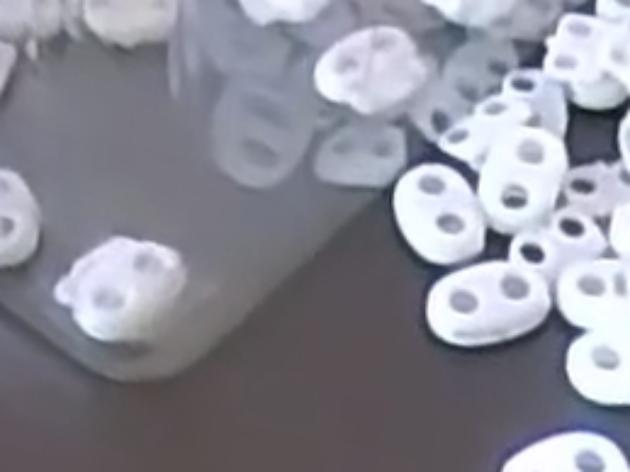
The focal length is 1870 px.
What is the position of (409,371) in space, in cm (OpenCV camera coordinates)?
(1.7, 2.5, 34.2)

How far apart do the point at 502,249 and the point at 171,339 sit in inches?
2.55

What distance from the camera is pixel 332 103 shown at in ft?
1.241

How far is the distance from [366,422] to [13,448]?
66 mm

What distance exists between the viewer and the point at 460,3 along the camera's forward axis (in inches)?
15.59

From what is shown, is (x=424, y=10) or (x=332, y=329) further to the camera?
(x=424, y=10)

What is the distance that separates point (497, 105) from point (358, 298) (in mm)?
57

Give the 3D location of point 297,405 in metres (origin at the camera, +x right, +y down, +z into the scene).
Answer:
(-0.003, 0.031, 0.343)

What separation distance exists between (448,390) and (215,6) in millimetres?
107

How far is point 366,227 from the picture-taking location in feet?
1.170

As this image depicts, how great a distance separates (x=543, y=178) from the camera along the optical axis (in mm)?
363

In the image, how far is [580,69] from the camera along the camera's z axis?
379 millimetres

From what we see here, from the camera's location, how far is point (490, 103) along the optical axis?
1.247 feet

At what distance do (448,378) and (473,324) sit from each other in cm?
1.1

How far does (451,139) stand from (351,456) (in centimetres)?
7.1

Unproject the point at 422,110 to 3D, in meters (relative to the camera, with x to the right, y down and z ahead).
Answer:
(0.021, -0.025, 0.377)

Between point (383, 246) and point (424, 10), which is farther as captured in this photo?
point (424, 10)

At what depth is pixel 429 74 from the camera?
1.256 ft

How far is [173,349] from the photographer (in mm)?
345

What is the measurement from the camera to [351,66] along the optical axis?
0.380m

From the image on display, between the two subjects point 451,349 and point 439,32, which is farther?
point 439,32
